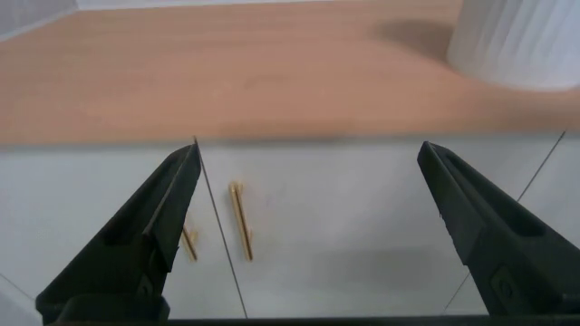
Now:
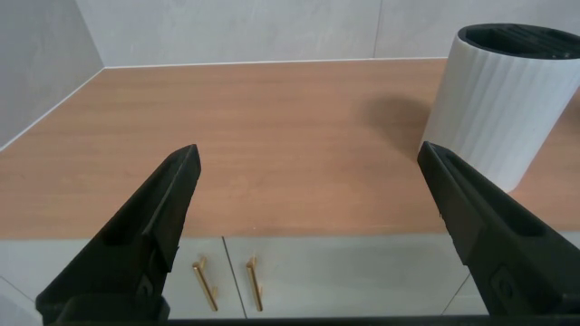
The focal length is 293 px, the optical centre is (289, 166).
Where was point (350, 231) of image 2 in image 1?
[366, 126]
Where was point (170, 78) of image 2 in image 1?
[152, 13]
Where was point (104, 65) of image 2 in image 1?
[79, 5]
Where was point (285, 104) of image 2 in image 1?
[281, 27]
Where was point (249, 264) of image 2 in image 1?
[233, 186]
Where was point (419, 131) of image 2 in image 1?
[443, 43]
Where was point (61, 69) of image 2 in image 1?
out of view
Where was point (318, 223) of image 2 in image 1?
[323, 117]
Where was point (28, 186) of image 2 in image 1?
out of view
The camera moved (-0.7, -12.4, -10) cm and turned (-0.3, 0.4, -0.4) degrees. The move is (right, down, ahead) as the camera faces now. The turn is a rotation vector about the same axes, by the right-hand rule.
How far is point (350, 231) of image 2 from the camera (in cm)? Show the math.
Same point in image 1: (366, 126)
Lens distortion: small
Corrected for the turn = (366, 126) rotated by (0.3, -0.4, 0.4) degrees = (364, 125)
Parallax in y = 125 - 231 = -106 px
Pixels from centre = 125 - 166 = -41 px
Depth = (focal length * move down - pixels from centre * move ahead) / parallax = (293 * (-12.4) - (-41) * (-10)) / (-106) = (-3633.2 - 410) / (-106) = -4043.2 / (-106) = 38.1 cm
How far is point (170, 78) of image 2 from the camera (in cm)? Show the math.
Same point in image 1: (152, 13)
Lens distortion: small
Corrected for the turn = (152, 13) rotated by (0.3, -0.4, 0.4) degrees = (150, 10)
Parallax in y = 10 - 78 = -68 px
Pixels from centre = 10 - 166 = -156 px
Depth = (focal length * move down - pixels from centre * move ahead) / parallax = (293 * (-12.4) - (-156) * (-10)) / (-68) = (-3633.2 - 1560) / (-68) = -5193.2 / (-68) = 76.4 cm
